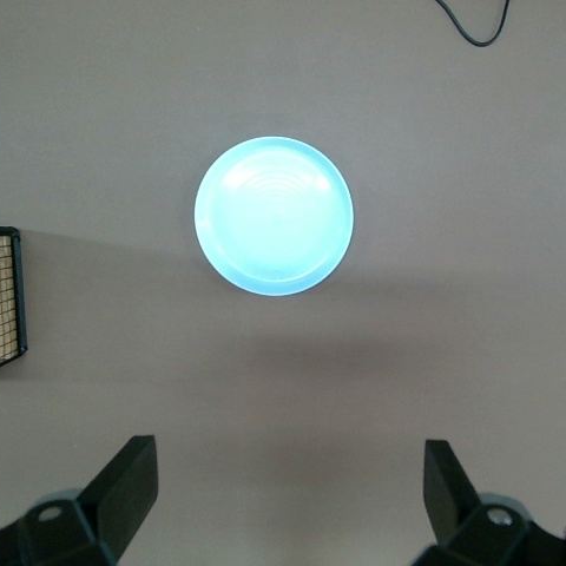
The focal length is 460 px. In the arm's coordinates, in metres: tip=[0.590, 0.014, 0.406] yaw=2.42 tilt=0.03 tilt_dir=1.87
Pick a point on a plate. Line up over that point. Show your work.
Plate: at (272, 209)
Where the gripper would land: (304, 290)
Error right in the picture ≈ -0.036 m
Error up in the picture ≈ 0.099 m
Picture right, in the arm's axes = (cos(yaw), sin(yaw)) = (cos(2.42), sin(2.42)) = (-0.751, 0.661)
Picture up, in the arm's axes = (-sin(yaw), cos(yaw)) = (-0.661, -0.751)
Move = error right * picture right + error up * picture up = -0.036 * (-0.751, 0.661) + 0.099 * (-0.661, -0.751) = (-0.038, -0.098) m
New position = tip + move = (0.590, 0.014) + (-0.038, -0.098) = (0.552, -0.084) m
Length of the move = sqrt((-0.038)^2 + (-0.098)^2) = 0.105 m
Already lined up (within 0.02 m)? 0.105 >= 0.02, so no
